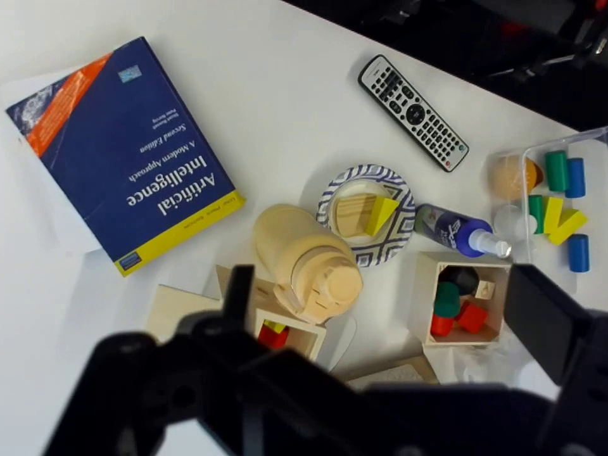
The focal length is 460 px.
Depth to point (115, 149), please.
A. 3 inches
B. 5 inches
C. 11 inches
D. 22 inches
Answer:
D
How much distance separates the camera from point (323, 283)?
A. 17 inches
B. 8 inches
C. 5 inches
D. 12 inches
Answer:
A
How far into the scene is point (16, 243), counting from the camera?
A. 24 inches
B. 10 inches
C. 15 inches
Answer:
A
is point (144, 33) nearer to camera compared to point (475, 293)
A. No
B. Yes
Answer:
B
I need the actual distance from point (475, 293) to point (236, 224), not the on-screen one.
A. 16 inches
B. 11 inches
C. 5 inches
D. 7 inches
Answer:
A
how far away is point (323, 283) from point (16, 243)
A. 29 inches
B. 49 inches
C. 17 inches
Answer:
C
